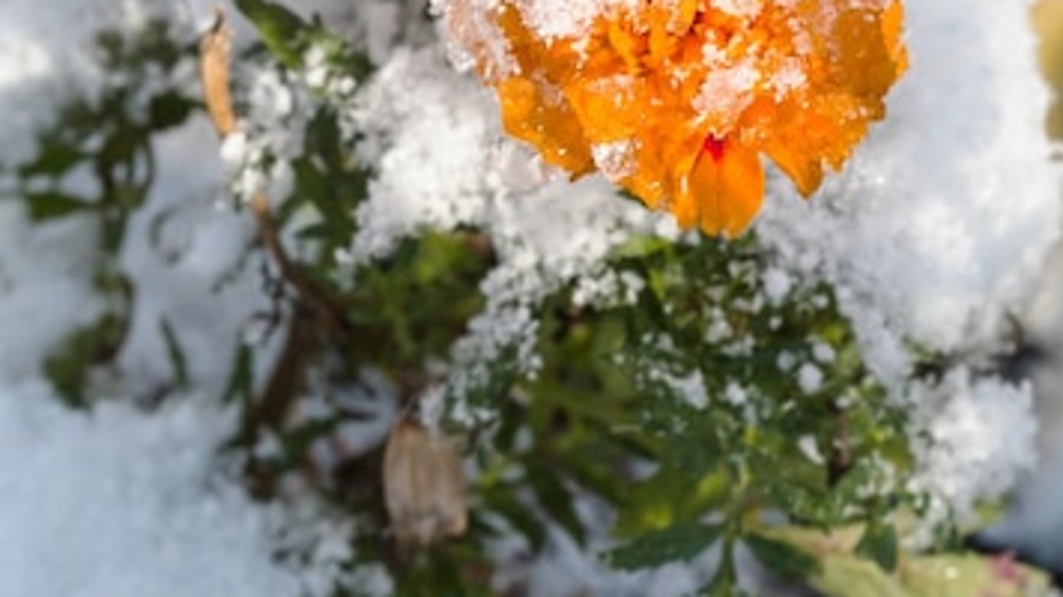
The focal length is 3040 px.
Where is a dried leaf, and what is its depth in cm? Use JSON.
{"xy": [422, 485], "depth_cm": 39.7}
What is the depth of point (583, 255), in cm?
38.1
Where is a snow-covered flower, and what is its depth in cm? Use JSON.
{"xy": [709, 91], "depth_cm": 32.0}
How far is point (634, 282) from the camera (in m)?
0.38
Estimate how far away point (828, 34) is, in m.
0.32
